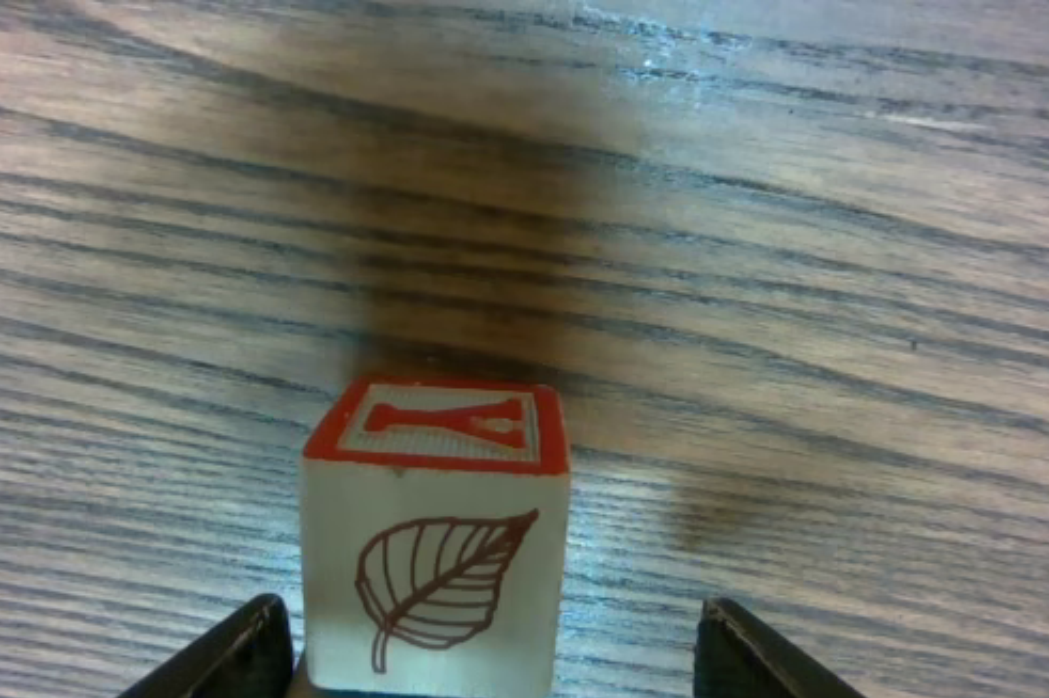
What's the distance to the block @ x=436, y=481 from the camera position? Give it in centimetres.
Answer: The block @ x=436, y=481 sits about 7.3 centimetres away.
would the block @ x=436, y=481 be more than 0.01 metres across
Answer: yes
